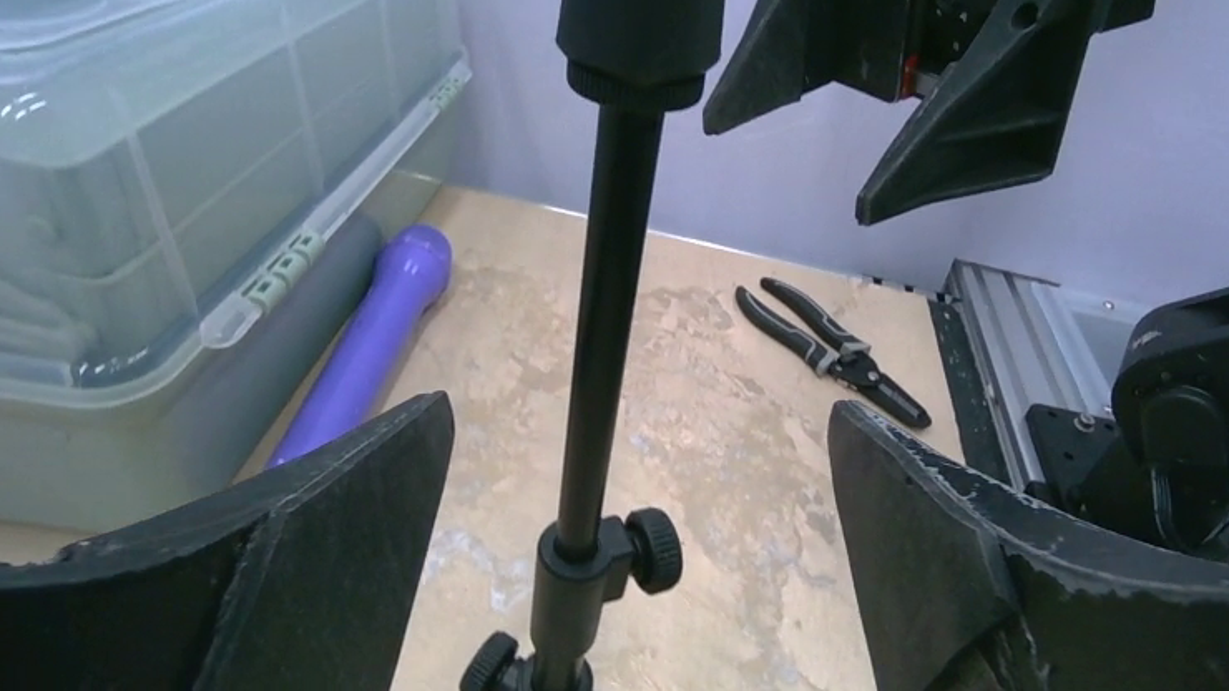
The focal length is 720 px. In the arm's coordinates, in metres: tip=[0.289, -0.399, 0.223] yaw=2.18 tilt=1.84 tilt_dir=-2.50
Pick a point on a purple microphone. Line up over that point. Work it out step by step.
Purple microphone: pixel (412, 263)
Going straight down, the gripper lands at: (637, 414)
Offset right in the picture ≈ -0.138 m
Offset up in the picture ≈ 0.288 m
Picture right, in the arm's axes = (cos(yaw), sin(yaw)) = (cos(2.18), sin(2.18)) = (-0.572, 0.820)
Picture up, in the arm's axes = (-sin(yaw), cos(yaw)) = (-0.820, -0.572)
Move = offset right · picture right + offset up · picture up = -0.138 · (-0.572, 0.820) + 0.288 · (-0.820, -0.572) = (-0.157, -0.278) m
Goal = tip + move = (0.289, -0.399) + (-0.157, -0.278) = (0.132, -0.677) m
Distance to move = √((-0.157)² + (-0.278)²) = 0.319 m
Lined up to begin with (within 0.02 m)? 0.319 ≥ 0.02, so no
